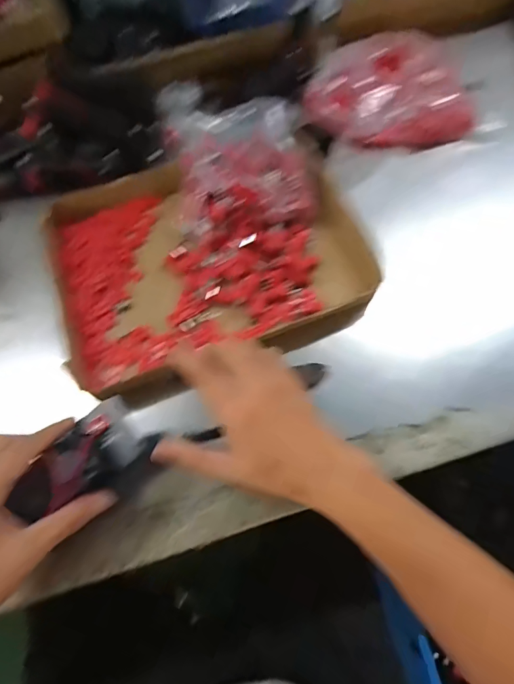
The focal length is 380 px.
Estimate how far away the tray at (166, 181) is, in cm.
39.0
